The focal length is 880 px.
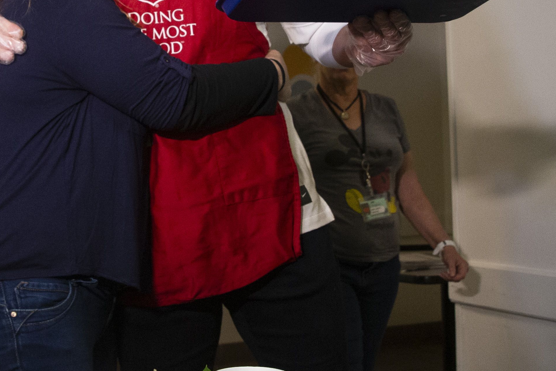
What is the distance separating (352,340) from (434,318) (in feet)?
12.6

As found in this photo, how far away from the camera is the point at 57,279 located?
1.24 meters

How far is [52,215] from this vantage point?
1255 millimetres

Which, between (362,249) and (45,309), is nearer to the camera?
(45,309)

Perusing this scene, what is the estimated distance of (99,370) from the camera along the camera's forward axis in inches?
55.1

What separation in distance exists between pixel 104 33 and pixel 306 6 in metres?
0.31

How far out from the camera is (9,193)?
126 centimetres

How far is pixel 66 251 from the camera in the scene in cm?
124

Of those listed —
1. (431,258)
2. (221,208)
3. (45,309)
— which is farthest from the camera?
(431,258)

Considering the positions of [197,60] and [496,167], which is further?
[496,167]

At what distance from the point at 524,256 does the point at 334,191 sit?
672mm

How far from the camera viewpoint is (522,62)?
317 centimetres

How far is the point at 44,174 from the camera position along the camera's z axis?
1.27 meters

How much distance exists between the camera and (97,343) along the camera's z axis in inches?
53.9

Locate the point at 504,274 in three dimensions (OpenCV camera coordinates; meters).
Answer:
(0.78, 0.31, 3.27)

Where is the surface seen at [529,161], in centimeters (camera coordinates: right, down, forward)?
(84, -9, 319)

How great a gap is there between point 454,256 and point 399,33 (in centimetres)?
203

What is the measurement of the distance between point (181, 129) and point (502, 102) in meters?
2.16

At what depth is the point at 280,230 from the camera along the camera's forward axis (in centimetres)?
149

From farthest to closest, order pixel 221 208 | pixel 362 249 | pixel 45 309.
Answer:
pixel 362 249, pixel 221 208, pixel 45 309

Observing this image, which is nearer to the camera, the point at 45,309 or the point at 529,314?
the point at 45,309

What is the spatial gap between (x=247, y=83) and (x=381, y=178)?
2001mm

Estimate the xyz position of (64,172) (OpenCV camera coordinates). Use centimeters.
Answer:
(-31, -2, 127)
